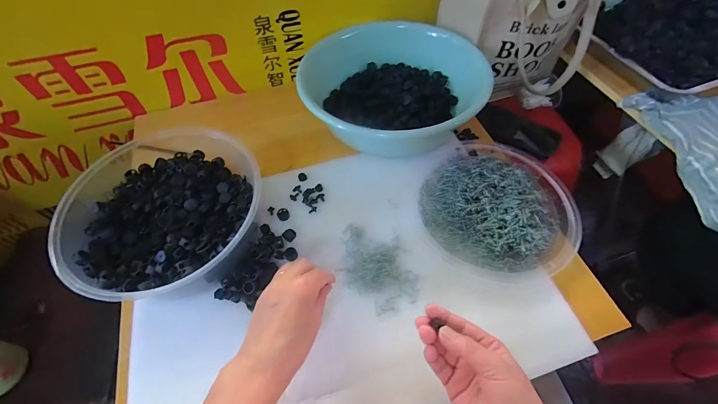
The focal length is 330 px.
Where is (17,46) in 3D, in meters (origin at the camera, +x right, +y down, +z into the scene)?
(-1.280, -0.585, 1.223)

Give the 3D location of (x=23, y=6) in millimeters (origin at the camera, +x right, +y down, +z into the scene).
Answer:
(-1225, -716, 1192)

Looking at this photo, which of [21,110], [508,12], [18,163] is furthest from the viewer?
[18,163]

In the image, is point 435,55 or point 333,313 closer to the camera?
point 333,313

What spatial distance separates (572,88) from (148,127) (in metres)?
1.233

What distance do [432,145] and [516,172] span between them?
139 mm

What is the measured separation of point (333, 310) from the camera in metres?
0.425

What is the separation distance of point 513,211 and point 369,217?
203mm

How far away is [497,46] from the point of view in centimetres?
58.2

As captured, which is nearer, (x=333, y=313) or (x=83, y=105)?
(x=333, y=313)

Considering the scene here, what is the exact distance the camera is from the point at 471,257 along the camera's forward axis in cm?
44.9

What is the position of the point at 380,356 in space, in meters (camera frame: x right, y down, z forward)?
(0.026, 0.191, 0.404)

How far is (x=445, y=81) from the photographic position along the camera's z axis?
2.078ft

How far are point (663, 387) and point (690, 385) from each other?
61 mm

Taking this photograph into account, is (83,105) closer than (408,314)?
No

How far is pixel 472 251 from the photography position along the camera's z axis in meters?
0.450

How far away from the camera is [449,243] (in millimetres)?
461

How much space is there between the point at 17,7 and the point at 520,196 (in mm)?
1774

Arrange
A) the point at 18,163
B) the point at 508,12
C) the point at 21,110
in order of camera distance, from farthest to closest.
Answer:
the point at 18,163 > the point at 21,110 > the point at 508,12

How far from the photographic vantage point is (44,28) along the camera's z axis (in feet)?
4.176

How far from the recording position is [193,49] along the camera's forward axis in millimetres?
585

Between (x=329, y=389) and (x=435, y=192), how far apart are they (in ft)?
0.992

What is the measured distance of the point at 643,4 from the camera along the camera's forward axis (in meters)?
0.591
